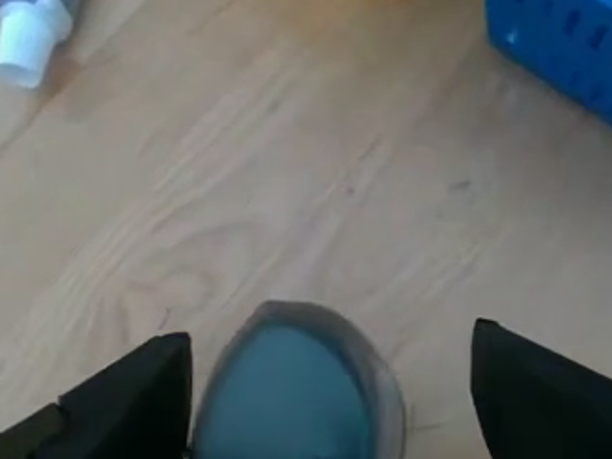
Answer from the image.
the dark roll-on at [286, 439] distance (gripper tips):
3.1 centimetres.
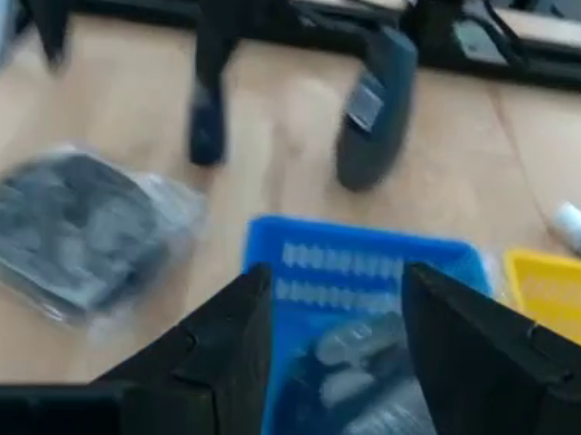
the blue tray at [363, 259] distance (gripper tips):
14.0 centimetres.
